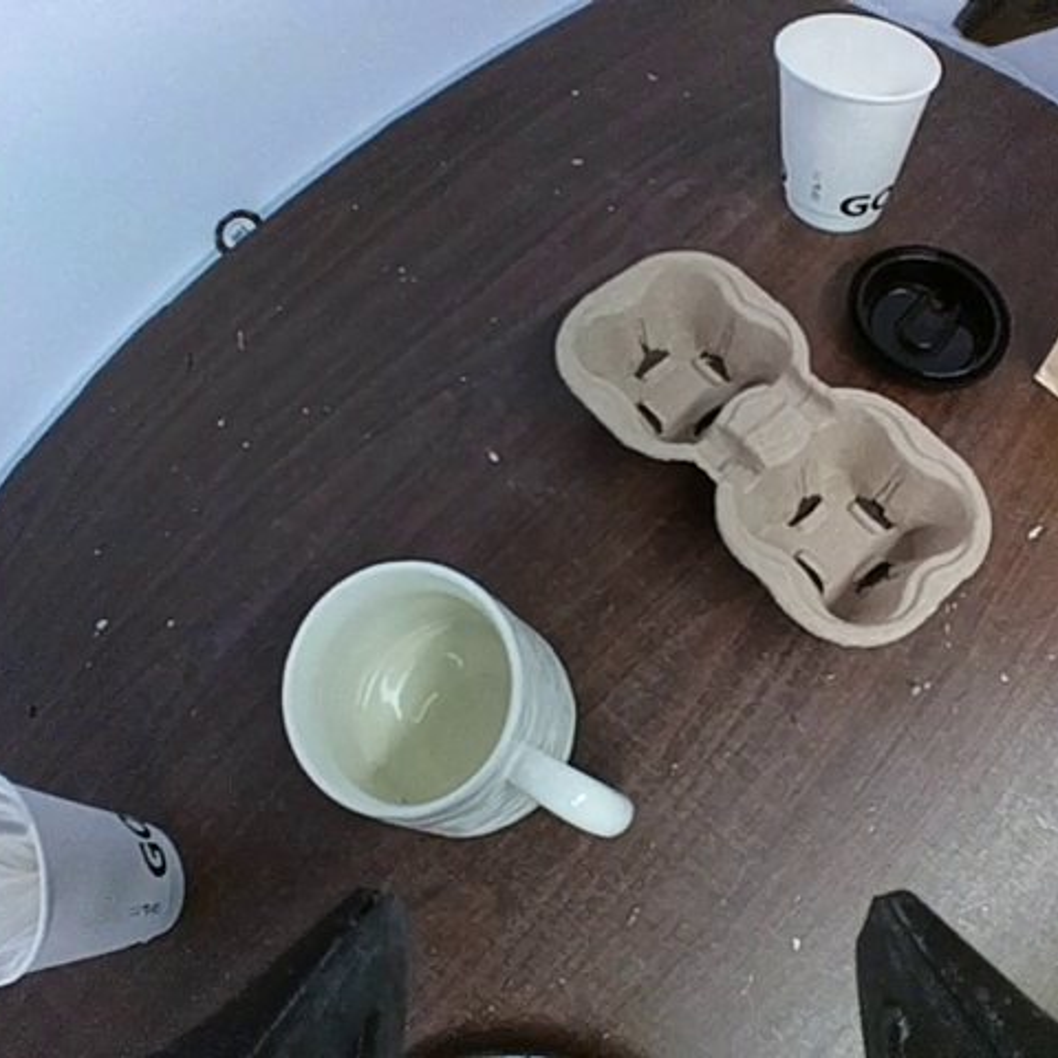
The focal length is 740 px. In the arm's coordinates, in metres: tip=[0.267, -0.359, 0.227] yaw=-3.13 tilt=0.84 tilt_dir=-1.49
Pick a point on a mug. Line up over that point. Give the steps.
Mug: pixel (426, 697)
Going straight down, the gripper lands at: (672, 881)
Gap right in the image ≈ -0.106 m
Gap up in the image ≈ 0.075 m
Image right, in the arm's axes = (cos(yaw), sin(yaw)) = (cos(-3.13), sin(-3.13)) = (-1.000, -0.012)
Image up, in the arm's axes = (-sin(yaw), cos(yaw)) = (0.012, -1.000)
Move = gap right × image right + gap up × image up = -0.106 × (-1.000, -0.012) + 0.075 × (0.012, -1.000) = (0.107, -0.074) m
New position = tip + move = (0.267, -0.359) + (0.107, -0.074) = (0.374, -0.433) m
Length of the move = √(0.107² + (-0.074)²) = 0.130 m
Lined up before moving (within 0.02 m)? 0.130 ≥ 0.02, so no
